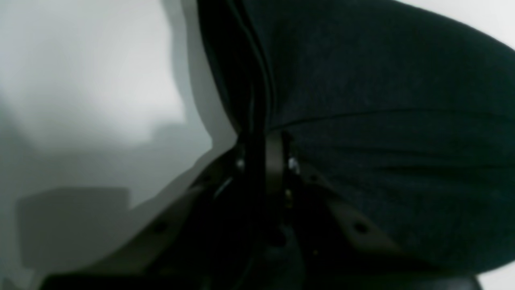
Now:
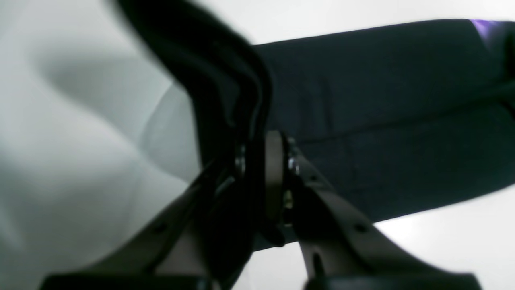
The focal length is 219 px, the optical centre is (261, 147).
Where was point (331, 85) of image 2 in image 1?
[495, 101]
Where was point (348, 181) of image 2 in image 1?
[482, 225]
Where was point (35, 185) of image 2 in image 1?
[54, 116]
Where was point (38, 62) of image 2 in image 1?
out of view
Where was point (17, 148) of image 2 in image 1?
[29, 45]
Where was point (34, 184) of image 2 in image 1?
[52, 115]
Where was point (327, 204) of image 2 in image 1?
on the gripper
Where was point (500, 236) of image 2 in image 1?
out of view
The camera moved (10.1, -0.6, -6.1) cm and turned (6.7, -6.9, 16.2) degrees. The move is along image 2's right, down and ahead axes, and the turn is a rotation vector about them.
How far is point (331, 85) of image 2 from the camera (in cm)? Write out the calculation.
Same point in image 1: (495, 101)
Lens distortion: too large to triangulate
Depth ≈ 19.1 cm
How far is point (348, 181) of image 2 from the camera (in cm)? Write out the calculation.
Same point in image 1: (482, 225)
Lens distortion: small
Without the rotation = (482, 225) rotated by (-6.7, 6.9, -16.2) degrees = (573, 186)
Parallax in x = 573 − 348 = 225 px
Pixels from centre = 573 − 261 = 312 px
Depth = (focal length × move right − pixels from centre × move ahead) ÷ parallax = (219 × 10.1 − 312 × (-6.1)) ÷ 225 = (2211.9 − (-1903.2)) ÷ 225 = 4115.1 ÷ 225 = 18.3 cm
